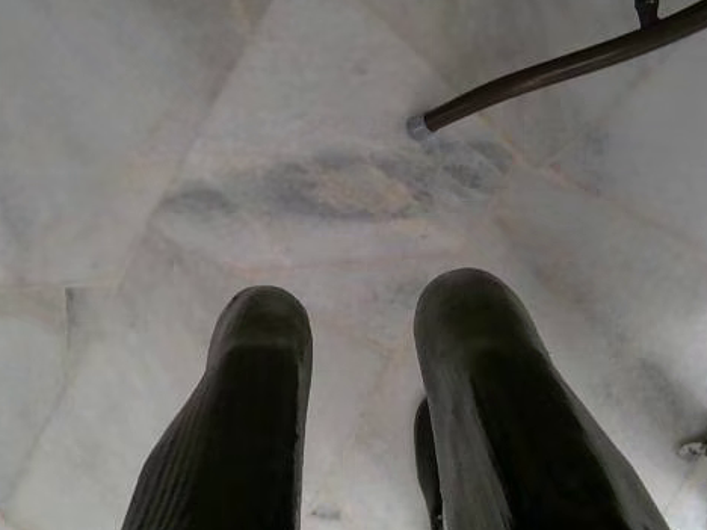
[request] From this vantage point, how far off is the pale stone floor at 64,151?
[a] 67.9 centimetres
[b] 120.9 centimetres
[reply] a
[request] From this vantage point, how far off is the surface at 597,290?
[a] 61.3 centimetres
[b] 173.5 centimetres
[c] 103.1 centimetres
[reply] a
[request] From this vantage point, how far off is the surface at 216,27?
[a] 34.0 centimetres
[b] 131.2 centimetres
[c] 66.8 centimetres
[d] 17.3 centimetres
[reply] c
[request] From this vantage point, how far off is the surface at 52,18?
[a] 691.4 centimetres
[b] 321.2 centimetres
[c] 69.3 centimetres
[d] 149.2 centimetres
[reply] c
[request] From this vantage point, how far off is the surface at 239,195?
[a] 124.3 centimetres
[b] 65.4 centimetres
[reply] b
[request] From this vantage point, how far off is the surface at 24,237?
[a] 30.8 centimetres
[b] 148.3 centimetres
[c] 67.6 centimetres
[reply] c
